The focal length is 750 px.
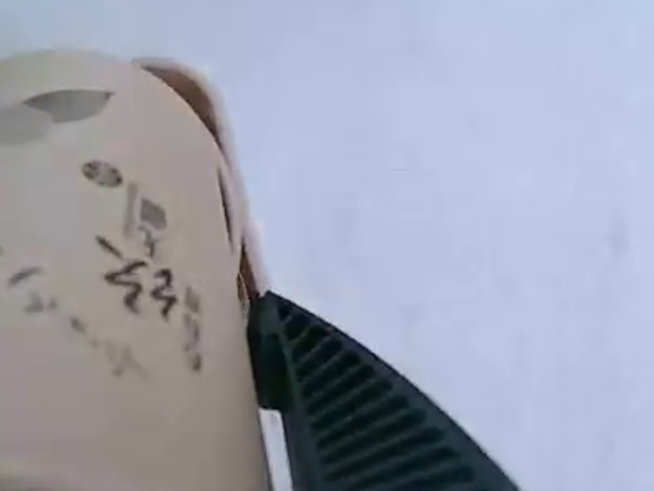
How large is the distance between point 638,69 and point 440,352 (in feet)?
0.50

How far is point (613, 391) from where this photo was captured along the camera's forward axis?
316mm

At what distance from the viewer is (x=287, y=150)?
325mm

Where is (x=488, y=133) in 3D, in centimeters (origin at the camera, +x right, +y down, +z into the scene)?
(6.9, -4.8, 33.1)

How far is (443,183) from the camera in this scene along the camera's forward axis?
0.33 m

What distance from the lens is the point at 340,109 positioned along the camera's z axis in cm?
33.0

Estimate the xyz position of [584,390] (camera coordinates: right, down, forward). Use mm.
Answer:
(101, 56, 315)

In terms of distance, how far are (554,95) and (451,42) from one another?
5.0 cm

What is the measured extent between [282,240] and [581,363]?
12.9 centimetres

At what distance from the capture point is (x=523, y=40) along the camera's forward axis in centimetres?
33.9

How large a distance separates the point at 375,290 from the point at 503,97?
0.336 ft

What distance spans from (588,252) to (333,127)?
117 millimetres

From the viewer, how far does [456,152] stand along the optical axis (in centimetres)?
32.9

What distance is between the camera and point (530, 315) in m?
0.32

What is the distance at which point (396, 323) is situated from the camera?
0.32 meters

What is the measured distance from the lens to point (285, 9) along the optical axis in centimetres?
33.7

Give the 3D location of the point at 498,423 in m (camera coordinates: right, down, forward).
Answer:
(0.066, 0.069, 0.311)

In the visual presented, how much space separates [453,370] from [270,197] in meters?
0.10
